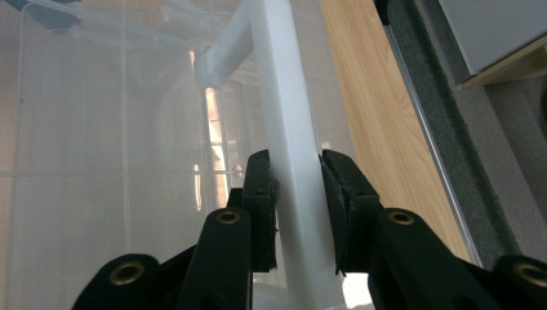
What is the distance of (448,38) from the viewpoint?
1301 mm

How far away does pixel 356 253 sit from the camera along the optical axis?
3.08 inches

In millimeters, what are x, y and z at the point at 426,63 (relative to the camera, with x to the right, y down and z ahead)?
(709, -419, 1289)

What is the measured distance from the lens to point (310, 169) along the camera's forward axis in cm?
9.2

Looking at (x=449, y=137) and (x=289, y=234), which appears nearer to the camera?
(x=289, y=234)

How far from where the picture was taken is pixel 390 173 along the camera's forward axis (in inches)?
15.28

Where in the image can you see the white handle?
(290, 160)

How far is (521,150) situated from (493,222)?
0.412 metres

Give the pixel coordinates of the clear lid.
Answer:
(97, 160)

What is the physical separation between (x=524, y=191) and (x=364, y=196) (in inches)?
62.46

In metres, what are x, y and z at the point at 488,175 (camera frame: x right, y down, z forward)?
(0.930, 0.088, 1.202)

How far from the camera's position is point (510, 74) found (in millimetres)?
1279

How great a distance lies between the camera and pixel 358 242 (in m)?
0.077

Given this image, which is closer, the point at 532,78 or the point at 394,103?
the point at 394,103

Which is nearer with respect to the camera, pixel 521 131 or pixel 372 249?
pixel 372 249

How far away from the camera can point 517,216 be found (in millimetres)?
1181

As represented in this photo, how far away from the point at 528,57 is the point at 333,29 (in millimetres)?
1159

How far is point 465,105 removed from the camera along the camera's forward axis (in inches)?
50.27

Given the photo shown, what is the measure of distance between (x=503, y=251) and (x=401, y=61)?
2.915 ft
